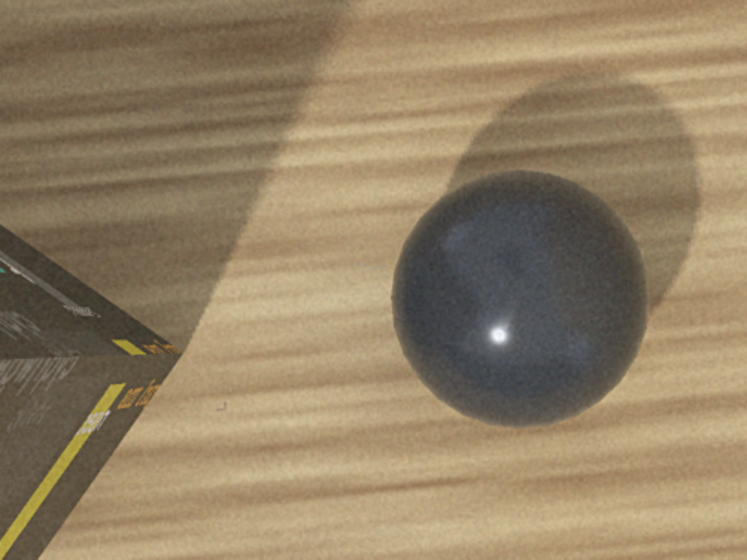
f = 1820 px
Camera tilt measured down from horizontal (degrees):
86
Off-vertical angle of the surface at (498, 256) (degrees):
68
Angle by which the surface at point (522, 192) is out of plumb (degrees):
39
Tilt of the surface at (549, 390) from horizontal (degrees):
49
